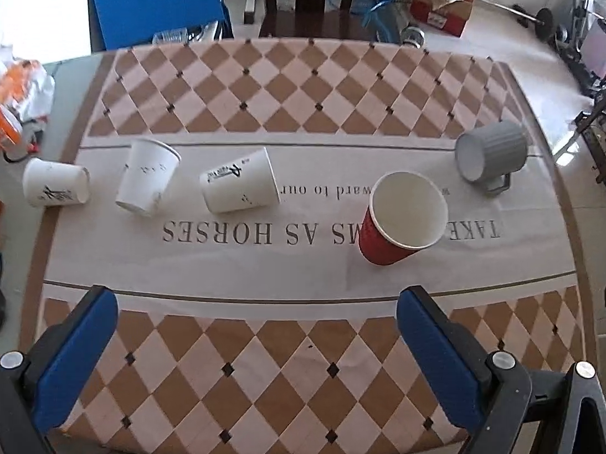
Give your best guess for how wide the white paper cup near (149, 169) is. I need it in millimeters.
approx. 62 mm
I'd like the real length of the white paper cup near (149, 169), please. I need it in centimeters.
approx. 9.7 cm
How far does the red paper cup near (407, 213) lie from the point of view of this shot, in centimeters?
approx. 36.6 cm
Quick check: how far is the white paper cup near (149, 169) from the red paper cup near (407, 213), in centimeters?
approx. 32.3 cm
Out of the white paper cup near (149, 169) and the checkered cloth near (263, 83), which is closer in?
the white paper cup
